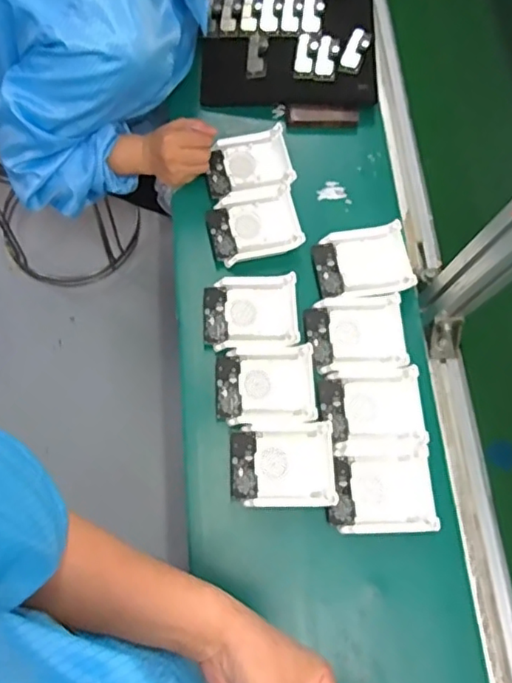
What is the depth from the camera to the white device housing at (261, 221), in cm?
75.1
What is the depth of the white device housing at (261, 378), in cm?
67.5
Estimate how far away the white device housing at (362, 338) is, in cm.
69.6
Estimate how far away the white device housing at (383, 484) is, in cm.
64.6
